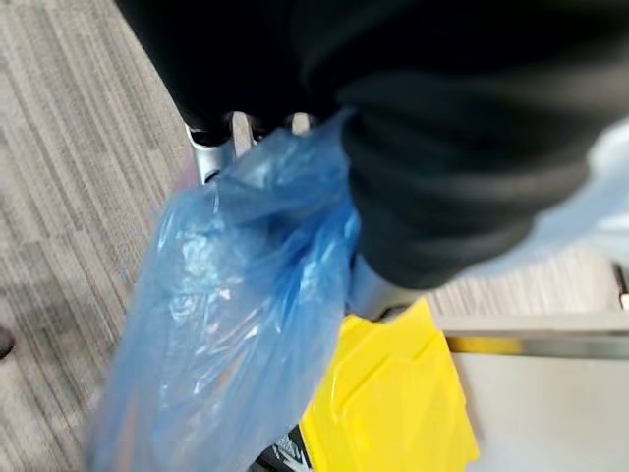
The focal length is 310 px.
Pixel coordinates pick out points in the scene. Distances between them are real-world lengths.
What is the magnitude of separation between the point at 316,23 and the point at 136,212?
2.119ft

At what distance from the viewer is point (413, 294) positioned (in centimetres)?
9.7

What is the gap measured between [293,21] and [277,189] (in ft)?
0.134

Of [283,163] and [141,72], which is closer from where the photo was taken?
[283,163]

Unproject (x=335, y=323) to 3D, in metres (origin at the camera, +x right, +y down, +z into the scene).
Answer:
(0.005, 0.023, 0.101)

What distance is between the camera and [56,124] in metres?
0.556

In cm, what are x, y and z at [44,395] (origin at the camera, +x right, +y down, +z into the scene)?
(-48.1, 24.7, 53.2)

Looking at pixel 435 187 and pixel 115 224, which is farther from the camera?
pixel 115 224

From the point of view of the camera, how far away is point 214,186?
0.336 ft

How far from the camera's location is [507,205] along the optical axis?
64mm

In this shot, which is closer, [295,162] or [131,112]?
[295,162]

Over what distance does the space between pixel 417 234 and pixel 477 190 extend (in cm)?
1.8

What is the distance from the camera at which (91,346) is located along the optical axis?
1.884 feet

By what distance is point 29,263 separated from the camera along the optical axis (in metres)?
0.531

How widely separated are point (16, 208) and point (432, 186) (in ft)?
2.375

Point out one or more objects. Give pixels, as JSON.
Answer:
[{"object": "bag", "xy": [231, 325]}, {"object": "yellow lid", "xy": [393, 414]}]

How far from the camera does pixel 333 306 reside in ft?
0.313

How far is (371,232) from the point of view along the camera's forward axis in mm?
82
